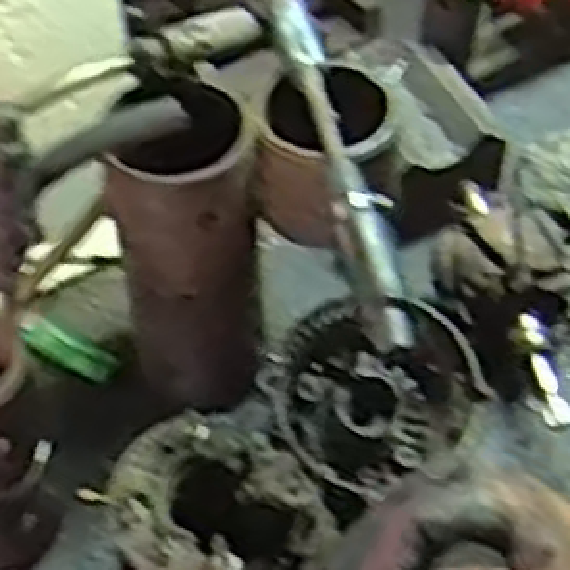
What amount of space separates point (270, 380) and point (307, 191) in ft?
0.411

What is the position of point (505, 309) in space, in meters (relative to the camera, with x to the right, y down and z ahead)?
(0.151, 0.017, 0.837)

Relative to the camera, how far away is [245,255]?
785mm

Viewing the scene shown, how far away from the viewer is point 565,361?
35.46 inches

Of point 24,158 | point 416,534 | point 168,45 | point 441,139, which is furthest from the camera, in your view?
point 441,139

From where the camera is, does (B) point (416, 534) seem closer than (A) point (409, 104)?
Yes

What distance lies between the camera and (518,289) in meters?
0.829

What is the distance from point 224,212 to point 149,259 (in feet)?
0.207

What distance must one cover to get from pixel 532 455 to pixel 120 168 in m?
0.354

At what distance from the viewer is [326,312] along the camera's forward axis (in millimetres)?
815

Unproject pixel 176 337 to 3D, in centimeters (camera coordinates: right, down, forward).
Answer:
(-7.1, 3.5, 83.2)

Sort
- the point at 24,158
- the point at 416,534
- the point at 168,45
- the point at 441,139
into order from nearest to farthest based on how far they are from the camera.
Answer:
the point at 416,534, the point at 24,158, the point at 168,45, the point at 441,139

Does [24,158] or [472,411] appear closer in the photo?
[24,158]

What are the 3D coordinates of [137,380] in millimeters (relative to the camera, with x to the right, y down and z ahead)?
(-101, 66, 877)

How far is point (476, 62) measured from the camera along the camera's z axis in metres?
1.049

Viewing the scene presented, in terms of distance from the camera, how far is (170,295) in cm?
80.2

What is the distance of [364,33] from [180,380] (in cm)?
60.8

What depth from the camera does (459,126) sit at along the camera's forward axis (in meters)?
0.942

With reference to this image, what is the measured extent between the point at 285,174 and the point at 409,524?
327mm

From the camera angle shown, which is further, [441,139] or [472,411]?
[441,139]

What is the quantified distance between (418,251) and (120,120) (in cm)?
33.6

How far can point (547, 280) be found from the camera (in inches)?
32.96

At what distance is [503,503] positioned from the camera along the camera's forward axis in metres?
0.445
